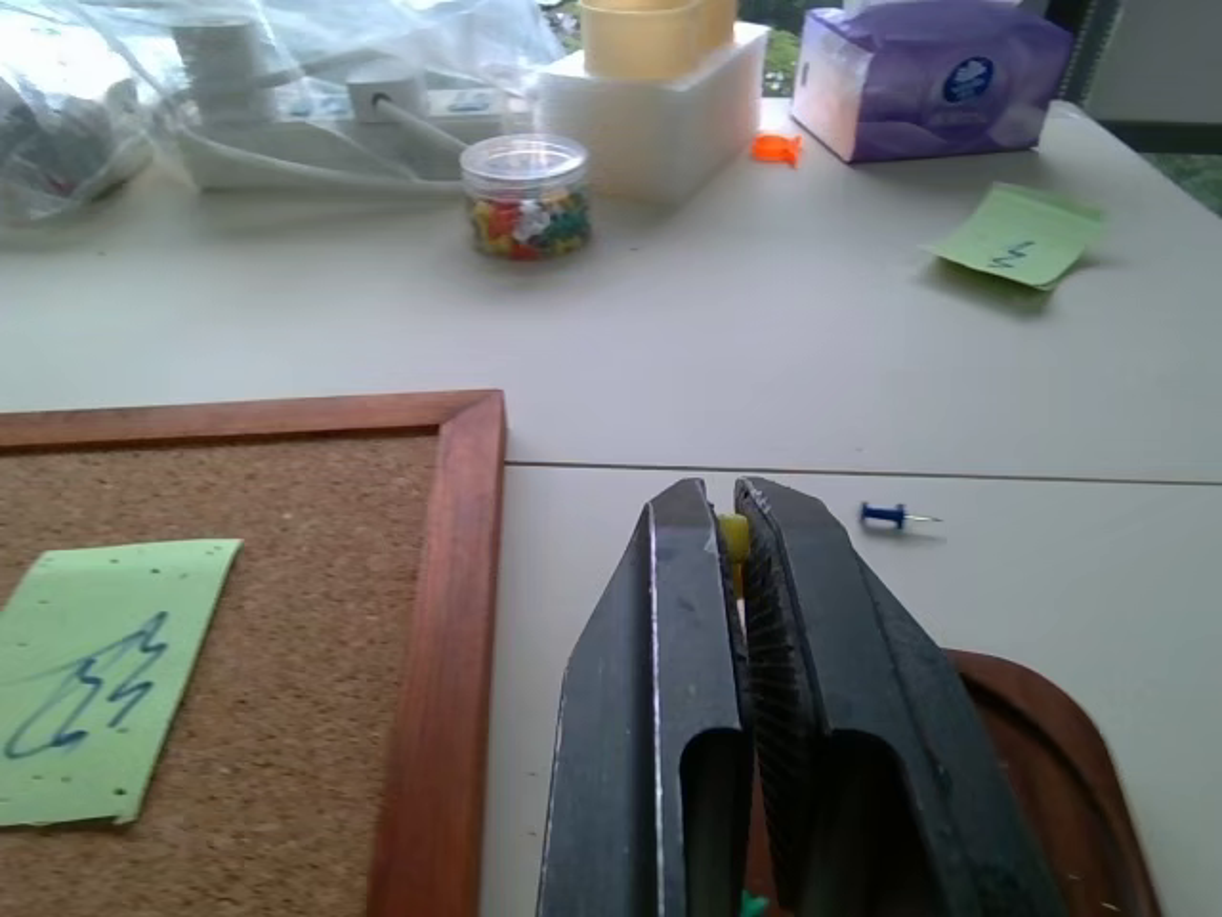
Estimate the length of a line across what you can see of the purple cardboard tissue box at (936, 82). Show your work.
Real size ≈ 15.4 cm
Endpoints: (795, 82), (1060, 82)
Apparent size = 1060 − 795 = 265 px
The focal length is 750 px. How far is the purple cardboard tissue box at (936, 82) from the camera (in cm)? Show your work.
Distance from the camera = focal length × real size ÷ apparent size = 750 × 15.4 ÷ 265 = 43.6 cm
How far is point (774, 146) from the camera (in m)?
0.458
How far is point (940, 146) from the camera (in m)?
0.450
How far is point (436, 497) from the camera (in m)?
0.214
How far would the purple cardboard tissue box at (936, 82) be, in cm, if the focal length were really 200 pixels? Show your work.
Distance from the camera = focal length × real size ÷ apparent size = 200 × 15.4 ÷ 265 = 11.6 cm
